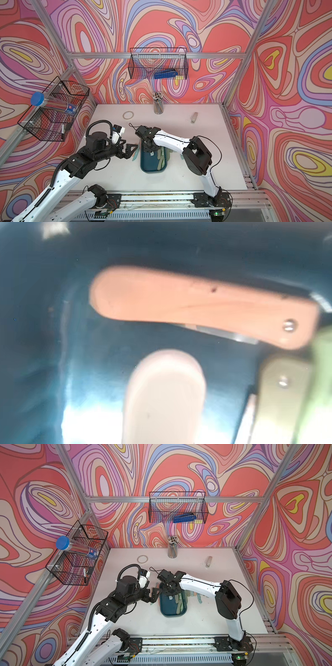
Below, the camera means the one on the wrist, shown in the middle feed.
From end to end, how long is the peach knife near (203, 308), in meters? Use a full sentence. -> Judging from the image, the peach knife near (203, 308) is about 0.102 m long.
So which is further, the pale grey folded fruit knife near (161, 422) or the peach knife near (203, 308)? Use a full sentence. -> Between the pale grey folded fruit knife near (161, 422) and the peach knife near (203, 308), the greater distance from the camera belongs to the peach knife.
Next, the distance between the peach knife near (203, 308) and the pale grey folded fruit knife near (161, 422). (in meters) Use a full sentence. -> Measured point to point, the peach knife near (203, 308) and the pale grey folded fruit knife near (161, 422) are 0.062 m apart.
